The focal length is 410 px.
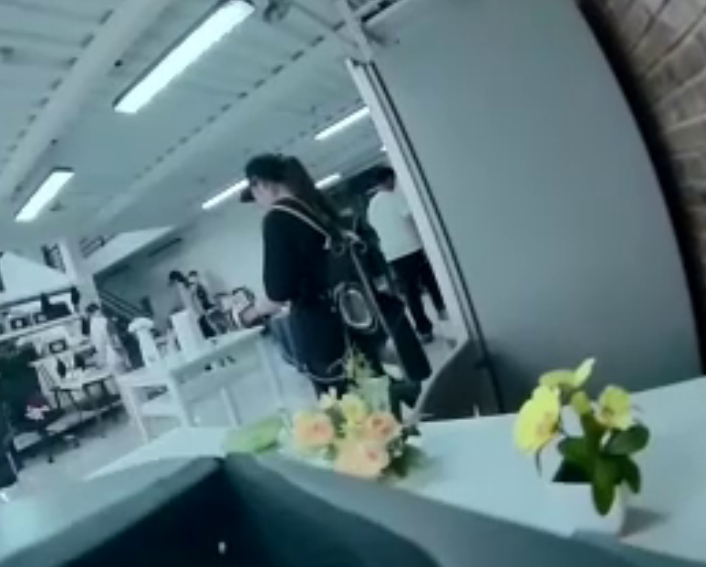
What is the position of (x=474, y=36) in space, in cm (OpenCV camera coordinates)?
(31.0, -55.8, 89.4)

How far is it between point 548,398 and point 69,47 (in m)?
2.947

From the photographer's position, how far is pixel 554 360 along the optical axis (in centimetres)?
100.4

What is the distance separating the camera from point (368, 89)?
1018mm

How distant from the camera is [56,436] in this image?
3.240m

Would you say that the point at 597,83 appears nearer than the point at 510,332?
Yes

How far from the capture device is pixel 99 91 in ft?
8.218

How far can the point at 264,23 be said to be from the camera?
2793 millimetres

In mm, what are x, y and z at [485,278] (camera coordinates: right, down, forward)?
(320, -11, 1025)

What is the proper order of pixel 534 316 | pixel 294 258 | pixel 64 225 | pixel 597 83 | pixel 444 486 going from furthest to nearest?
pixel 64 225 → pixel 294 258 → pixel 534 316 → pixel 597 83 → pixel 444 486

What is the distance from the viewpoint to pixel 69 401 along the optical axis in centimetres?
342.1

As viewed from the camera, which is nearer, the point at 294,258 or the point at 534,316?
the point at 534,316

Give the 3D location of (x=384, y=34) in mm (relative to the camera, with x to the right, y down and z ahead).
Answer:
(175, -1009, 1568)

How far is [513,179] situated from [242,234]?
3609 millimetres

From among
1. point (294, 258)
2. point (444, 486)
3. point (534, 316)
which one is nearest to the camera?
point (444, 486)

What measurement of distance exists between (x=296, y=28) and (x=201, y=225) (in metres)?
2.332

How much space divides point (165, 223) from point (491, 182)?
3.703 m

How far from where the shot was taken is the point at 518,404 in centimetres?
105.8

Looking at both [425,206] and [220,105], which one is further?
[220,105]

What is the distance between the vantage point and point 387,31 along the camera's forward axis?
1.556m

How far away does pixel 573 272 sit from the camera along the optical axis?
94.6cm

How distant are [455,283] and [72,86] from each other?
8.828 feet

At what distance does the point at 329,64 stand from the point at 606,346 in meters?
3.478
